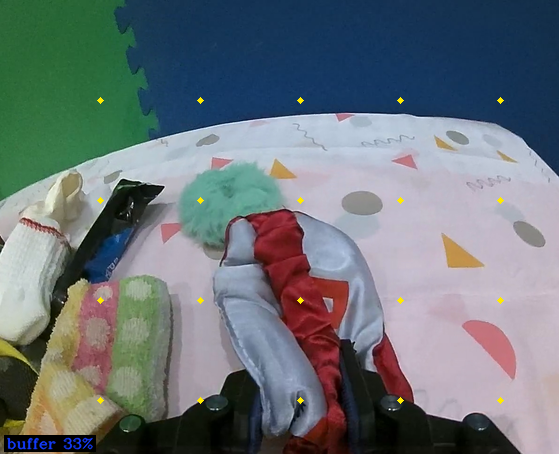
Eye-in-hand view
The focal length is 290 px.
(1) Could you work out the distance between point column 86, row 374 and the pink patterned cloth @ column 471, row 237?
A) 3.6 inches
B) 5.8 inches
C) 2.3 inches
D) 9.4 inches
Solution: D
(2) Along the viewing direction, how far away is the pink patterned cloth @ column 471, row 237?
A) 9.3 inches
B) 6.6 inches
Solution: B
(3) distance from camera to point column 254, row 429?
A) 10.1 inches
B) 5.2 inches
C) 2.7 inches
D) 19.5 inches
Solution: C
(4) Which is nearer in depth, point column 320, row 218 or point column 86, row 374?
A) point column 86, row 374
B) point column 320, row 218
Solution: A
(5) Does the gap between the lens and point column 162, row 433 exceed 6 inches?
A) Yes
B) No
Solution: B
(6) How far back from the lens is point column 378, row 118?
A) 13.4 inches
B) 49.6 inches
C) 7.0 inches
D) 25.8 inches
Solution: A
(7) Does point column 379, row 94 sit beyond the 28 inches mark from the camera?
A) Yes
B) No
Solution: B
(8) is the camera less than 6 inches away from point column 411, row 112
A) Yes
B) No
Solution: B
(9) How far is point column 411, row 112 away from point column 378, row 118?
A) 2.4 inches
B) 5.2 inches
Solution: A
